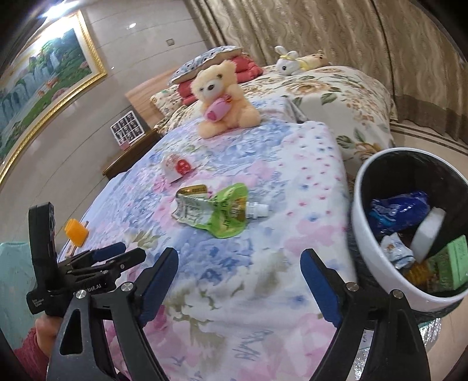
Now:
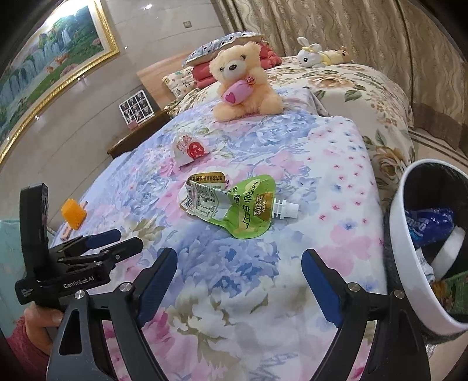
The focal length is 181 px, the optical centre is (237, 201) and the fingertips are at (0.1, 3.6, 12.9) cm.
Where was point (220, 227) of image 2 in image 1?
[205, 230]
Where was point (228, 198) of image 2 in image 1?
[210, 205]
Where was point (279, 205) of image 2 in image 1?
[251, 207]
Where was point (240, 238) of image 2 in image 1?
[222, 238]
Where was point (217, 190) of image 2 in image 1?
[200, 200]
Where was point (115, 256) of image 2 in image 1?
[120, 266]
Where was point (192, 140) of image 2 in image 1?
[179, 158]
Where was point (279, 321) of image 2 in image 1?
[254, 303]
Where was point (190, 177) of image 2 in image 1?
[178, 191]
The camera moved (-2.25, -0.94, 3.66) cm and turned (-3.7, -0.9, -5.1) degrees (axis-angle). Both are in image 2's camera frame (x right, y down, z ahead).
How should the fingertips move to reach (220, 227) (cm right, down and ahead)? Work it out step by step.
In image 1: (205, 230)
Lens distortion: small
Corrected for the turn = (205, 230) rotated by (3.7, 0.9, 5.1) degrees = (206, 215)
Disparity in x = 206 − 220 = -14 px
Pixels from centre = 206 − 237 = -31 px
Depth = (focal length × move right − pixels from centre × move ahead) / disparity = (181 × (-2.25) − (-31) × 3.66) / (-14) = (-407.25 − (-113.46)) / (-14) = -293.79 / (-14) = 21.0 cm
Right of the camera ≈ -2.1 cm
Down from the camera ≈ 3.1 cm
Offset = (right, down, depth) − fingertips = (-2.1, 3.1, 21.0) − (0.1, 3.6, 12.9) = (-2.2, -0.5, 8.1) cm
Between the fingers? no
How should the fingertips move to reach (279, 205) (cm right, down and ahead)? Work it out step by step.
In image 1: (251, 207)
Lens distortion: small
Corrected for the turn = (251, 207) rotated by (3.7, 0.9, 5.1) degrees = (254, 197)
Disparity in x = 254 − 279 = -25 px
Pixels from centre = 254 − 237 = 17 px
Depth = (focal length × move right − pixels from centre × move ahead) / disparity = (181 × (-2.25) − 17 × 3.66) / (-25) = (-407.25 − 62.22) / (-25) = -469.47 / (-25) = 18.8 cm
Right of the camera = (x − centre x) × depth / focal length = (279 − 237) × 18.8 / 181 = 4.4 cm
Down from the camera = (y − centre y) × depth / focal length = (205 − 201) × 18.8 / 181 = 0.4 cm
Offset = (right, down, depth) − fingertips = (4.4, 0.4, 18.8) − (0.1, 3.6, 12.9) = (4.3, -3.2, 5.9) cm
Between the fingers? no
